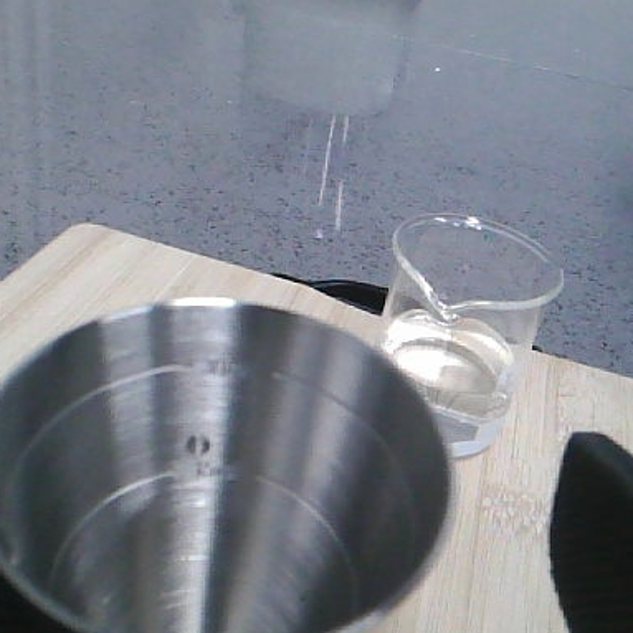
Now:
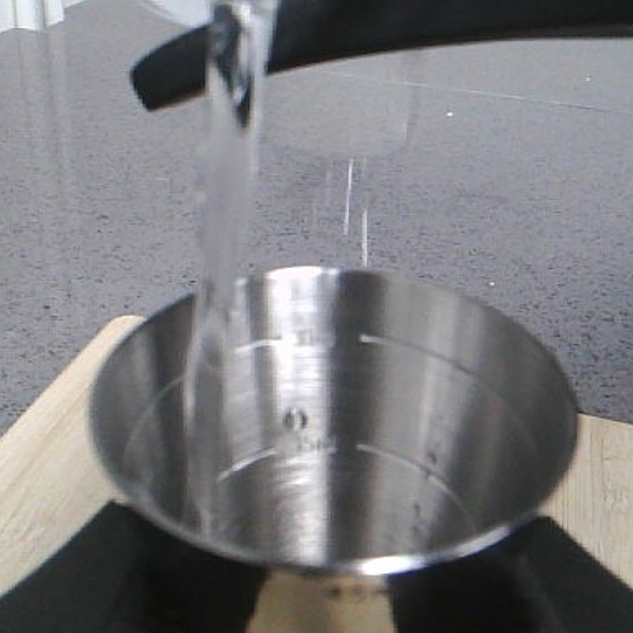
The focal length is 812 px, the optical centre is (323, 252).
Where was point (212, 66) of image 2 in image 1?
moved
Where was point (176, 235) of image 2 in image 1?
[146, 157]
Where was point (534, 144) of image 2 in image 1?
[518, 105]
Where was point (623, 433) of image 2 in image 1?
[581, 374]
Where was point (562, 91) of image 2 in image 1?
[551, 58]
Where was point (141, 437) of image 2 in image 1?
moved
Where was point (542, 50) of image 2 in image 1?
[535, 18]
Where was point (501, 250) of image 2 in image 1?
[475, 200]
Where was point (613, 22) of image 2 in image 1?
moved
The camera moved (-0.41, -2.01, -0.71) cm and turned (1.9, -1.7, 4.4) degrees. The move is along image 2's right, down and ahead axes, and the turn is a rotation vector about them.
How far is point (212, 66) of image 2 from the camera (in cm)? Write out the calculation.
Same point in image 1: it moved, so can't triangulate
Estimated depth ≈ 8.3 cm
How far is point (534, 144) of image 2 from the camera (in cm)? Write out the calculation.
Same point in image 1: (518, 105)
Lens distortion: small
Corrected for the turn = (518, 105) rotated by (-1.9, 1.7, -4.4) degrees = (532, 116)
Parallax in y = 116 − 144 = -28 px
Pixels from centre = 116 − 252 = -136 px
Depth = (focal length × move down − pixels from centre × move ahead) / parallax = (812 × (-2.01) − (-136) × (-0.71)) / (-28) = (-1632.12 − 96.56) / (-28) = -1728.68 / (-28) = 61.7 cm
